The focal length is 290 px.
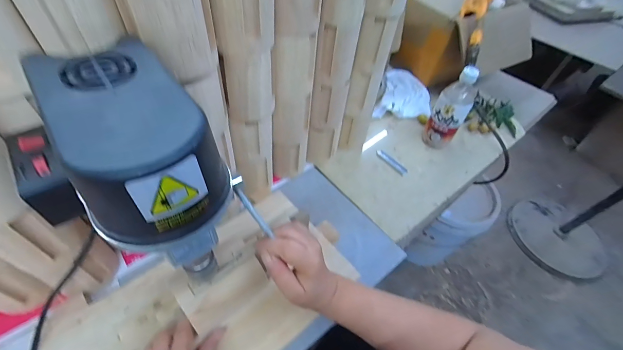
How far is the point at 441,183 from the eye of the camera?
626 millimetres

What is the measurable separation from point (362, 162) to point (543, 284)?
119.8cm

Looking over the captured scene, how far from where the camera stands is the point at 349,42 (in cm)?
44.9

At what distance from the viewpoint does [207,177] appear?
18.9cm

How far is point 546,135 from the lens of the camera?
5.712 ft

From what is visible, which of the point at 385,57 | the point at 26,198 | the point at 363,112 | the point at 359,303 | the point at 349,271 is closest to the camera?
the point at 26,198

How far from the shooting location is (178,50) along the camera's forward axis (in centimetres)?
27.5

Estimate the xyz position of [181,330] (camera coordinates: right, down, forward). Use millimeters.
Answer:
(-155, 185, 346)

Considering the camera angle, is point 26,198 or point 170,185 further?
point 26,198

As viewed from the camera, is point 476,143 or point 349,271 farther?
point 476,143

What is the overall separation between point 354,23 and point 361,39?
4.5 cm

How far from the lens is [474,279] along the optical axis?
1.23m

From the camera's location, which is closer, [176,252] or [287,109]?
[176,252]

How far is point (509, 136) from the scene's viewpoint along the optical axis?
2.401ft

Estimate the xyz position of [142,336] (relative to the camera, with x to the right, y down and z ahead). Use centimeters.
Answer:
(-21.8, 20.8, 37.5)

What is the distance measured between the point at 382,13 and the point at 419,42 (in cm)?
37.3

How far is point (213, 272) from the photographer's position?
1.058 feet

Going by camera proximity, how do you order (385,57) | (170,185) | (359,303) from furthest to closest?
(385,57)
(359,303)
(170,185)

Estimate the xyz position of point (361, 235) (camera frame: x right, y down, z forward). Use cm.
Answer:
(9.1, 11.1, 53.5)

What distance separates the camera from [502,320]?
1166 mm

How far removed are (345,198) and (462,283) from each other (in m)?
0.93

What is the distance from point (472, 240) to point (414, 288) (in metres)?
0.37

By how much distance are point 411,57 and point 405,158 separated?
0.32m
